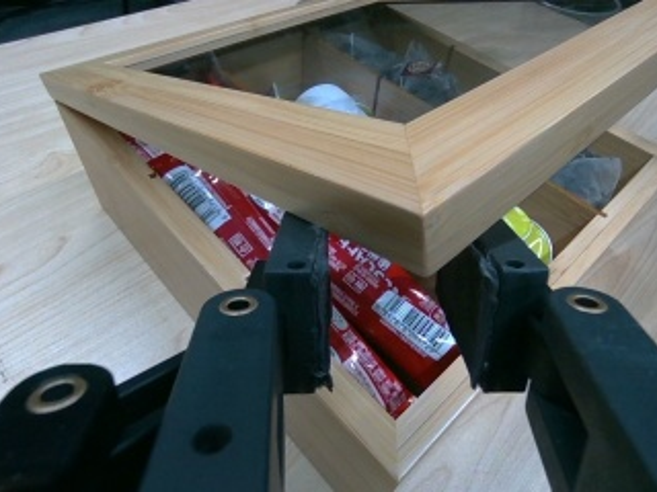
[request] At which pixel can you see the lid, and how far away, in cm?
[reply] (331, 154), 8.9 cm
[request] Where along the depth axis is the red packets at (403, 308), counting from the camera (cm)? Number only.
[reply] 17.7
